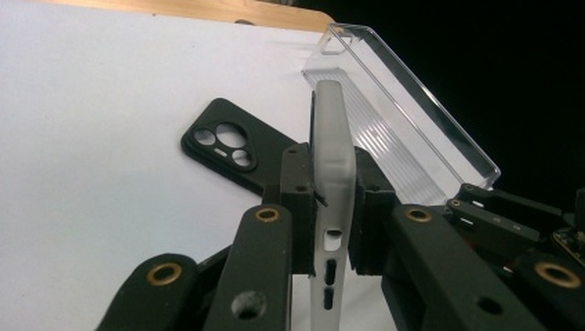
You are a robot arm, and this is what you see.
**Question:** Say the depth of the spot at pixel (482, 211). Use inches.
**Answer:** 7.2 inches

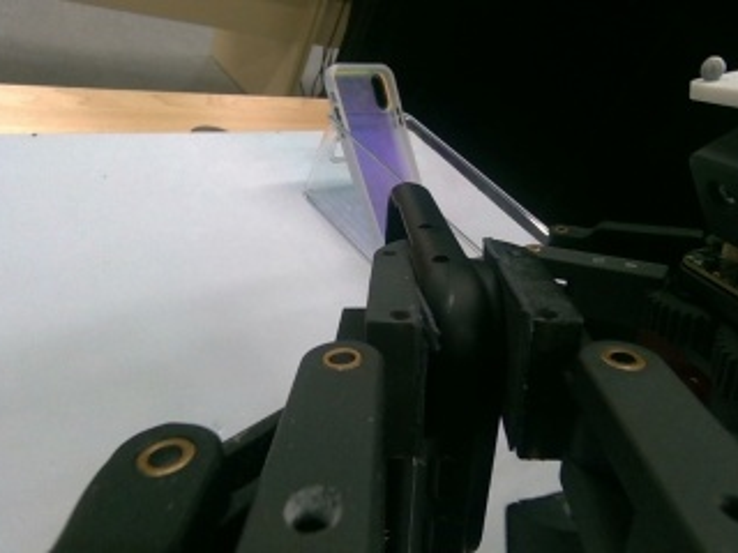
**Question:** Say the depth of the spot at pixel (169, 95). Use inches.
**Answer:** 19.8 inches

